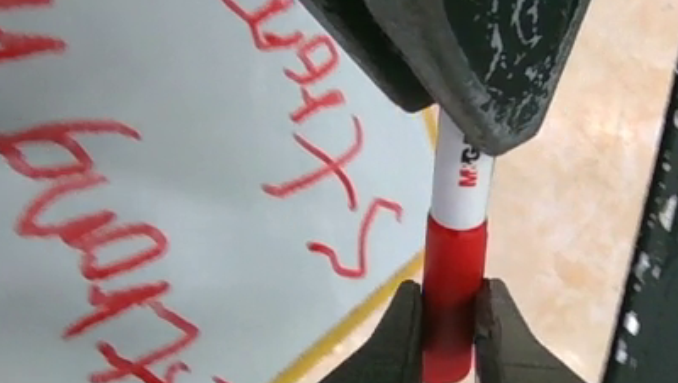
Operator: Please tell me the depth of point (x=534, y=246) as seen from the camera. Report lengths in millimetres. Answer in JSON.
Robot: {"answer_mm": 353}
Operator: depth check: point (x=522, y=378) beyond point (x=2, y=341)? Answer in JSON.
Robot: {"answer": false}
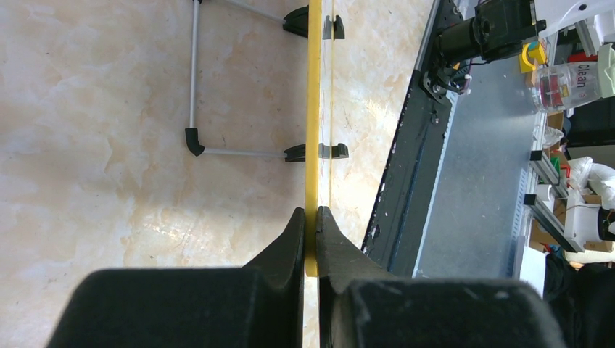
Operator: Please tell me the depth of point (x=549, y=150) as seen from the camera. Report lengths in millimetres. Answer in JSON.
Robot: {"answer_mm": 941}
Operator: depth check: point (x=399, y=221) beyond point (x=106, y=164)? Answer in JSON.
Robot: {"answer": true}
